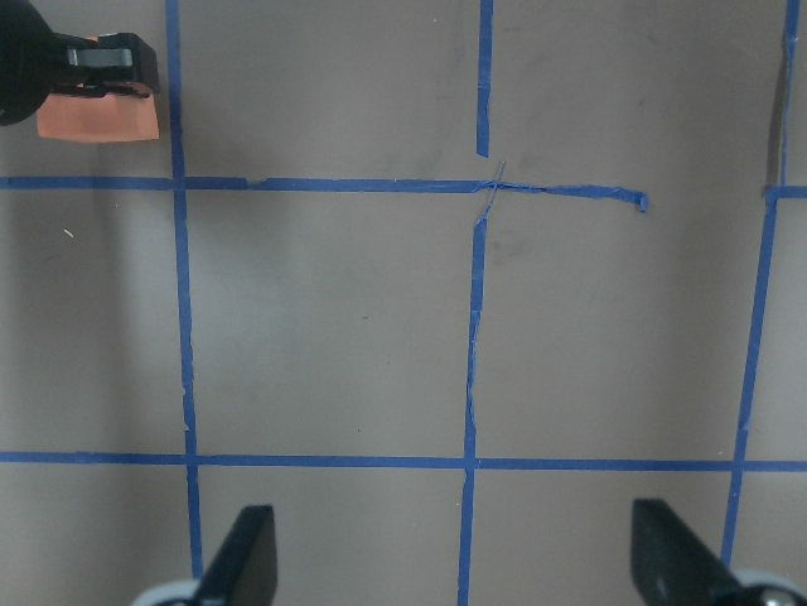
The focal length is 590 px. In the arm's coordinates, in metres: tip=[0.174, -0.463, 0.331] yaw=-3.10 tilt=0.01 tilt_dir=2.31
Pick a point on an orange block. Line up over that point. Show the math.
Orange block: pixel (114, 119)
Going straight down, the gripper lands at: (421, 329)
Gap right in the image ≈ -0.212 m
Gap up in the image ≈ 0.164 m
Image right, in the arm's axes = (cos(yaw), sin(yaw)) = (cos(-3.10), sin(-3.10)) = (-0.999, -0.042)
Image up, in the arm's axes = (-sin(yaw), cos(yaw)) = (0.042, -0.999)
Move = gap right * image right + gap up * image up = -0.212 * (-0.999, -0.042) + 0.164 * (0.042, -0.999) = (0.219, -0.155) m
New position = tip + move = (0.174, -0.463) + (0.219, -0.155) = (0.393, -0.618) m
Distance to move = sqrt(0.219^2 + (-0.155)^2) = 0.268 m
Lined up before moving (within 0.02 m)? 0.268 >= 0.02, so no
